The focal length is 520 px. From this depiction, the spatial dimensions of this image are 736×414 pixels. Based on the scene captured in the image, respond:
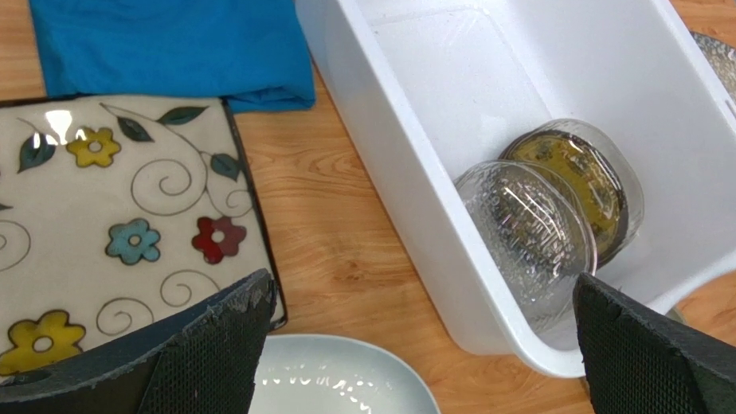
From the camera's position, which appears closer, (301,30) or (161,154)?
(161,154)

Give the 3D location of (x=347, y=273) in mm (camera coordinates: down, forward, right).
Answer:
(56, 439, -16)

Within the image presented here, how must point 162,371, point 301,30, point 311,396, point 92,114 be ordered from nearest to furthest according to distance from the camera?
point 162,371
point 311,396
point 92,114
point 301,30

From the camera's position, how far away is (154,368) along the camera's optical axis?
0.087m

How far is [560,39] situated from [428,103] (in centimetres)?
18.8

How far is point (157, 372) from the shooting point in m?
0.088

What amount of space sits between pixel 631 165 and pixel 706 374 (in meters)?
0.506

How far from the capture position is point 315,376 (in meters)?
0.389

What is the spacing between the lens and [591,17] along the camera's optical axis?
21.06 inches

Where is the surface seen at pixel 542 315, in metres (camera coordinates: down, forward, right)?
(0.094, 0.432, 0.152)

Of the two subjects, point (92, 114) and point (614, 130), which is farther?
point (614, 130)

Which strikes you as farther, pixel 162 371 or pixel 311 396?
pixel 311 396

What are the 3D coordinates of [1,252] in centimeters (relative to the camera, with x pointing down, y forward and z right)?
(3.1, 37.6, -24.7)

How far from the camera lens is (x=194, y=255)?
407 millimetres

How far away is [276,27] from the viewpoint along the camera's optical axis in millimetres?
489

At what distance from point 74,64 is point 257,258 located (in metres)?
0.205

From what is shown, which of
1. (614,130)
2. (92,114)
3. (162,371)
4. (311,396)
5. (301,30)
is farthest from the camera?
(614,130)

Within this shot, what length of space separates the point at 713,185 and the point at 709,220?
1.29 inches

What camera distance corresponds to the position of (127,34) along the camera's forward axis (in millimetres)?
447

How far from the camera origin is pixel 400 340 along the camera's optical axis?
0.430 metres

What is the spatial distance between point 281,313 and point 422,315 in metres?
0.122

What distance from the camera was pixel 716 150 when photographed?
440mm

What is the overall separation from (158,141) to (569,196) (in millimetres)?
378
